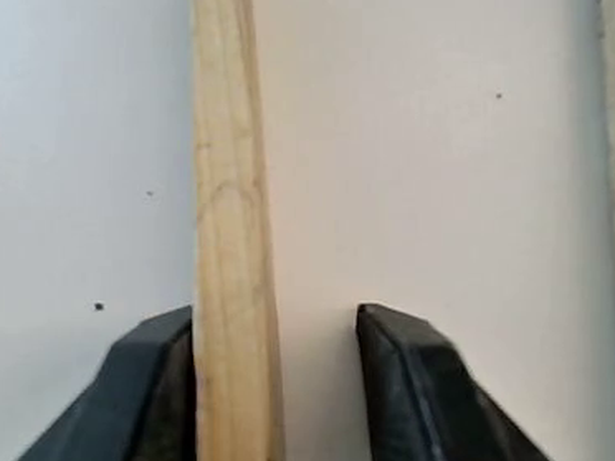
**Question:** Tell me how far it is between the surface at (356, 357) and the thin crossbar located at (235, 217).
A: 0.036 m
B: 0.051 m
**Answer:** A: 0.036 m

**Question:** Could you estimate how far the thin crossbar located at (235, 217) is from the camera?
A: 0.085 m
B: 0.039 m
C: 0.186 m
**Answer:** A: 0.085 m

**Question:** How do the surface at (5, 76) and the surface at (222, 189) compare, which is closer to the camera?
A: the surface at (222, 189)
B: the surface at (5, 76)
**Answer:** A: the surface at (222, 189)

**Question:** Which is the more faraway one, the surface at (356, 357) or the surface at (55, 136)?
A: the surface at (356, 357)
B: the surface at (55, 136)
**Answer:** B: the surface at (55, 136)

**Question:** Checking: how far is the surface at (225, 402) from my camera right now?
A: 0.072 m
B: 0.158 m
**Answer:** A: 0.072 m

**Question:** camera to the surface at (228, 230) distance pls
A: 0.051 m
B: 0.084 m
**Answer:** B: 0.084 m

